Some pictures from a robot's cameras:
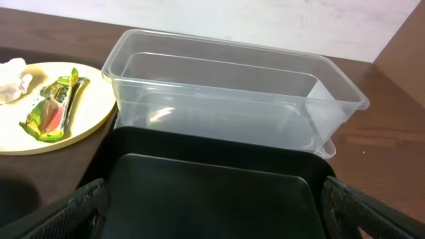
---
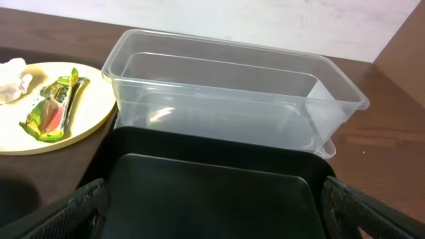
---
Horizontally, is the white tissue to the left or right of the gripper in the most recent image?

left

